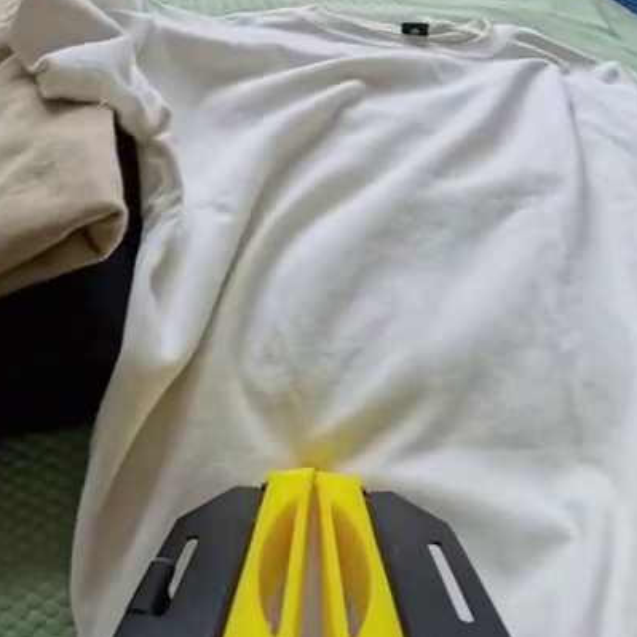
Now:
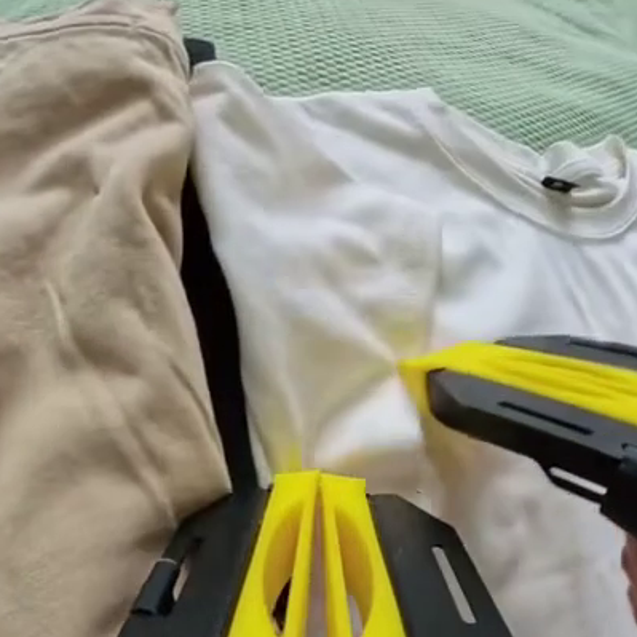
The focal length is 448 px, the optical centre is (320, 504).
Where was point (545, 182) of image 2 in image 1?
[403, 28]
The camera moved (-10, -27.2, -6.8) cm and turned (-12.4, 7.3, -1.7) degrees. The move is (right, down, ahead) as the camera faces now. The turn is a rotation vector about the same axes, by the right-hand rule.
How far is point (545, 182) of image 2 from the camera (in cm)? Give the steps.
Match in image 1: (403, 28)
Lens distortion: too large to triangulate
Estimated depth ≈ 25.8 cm
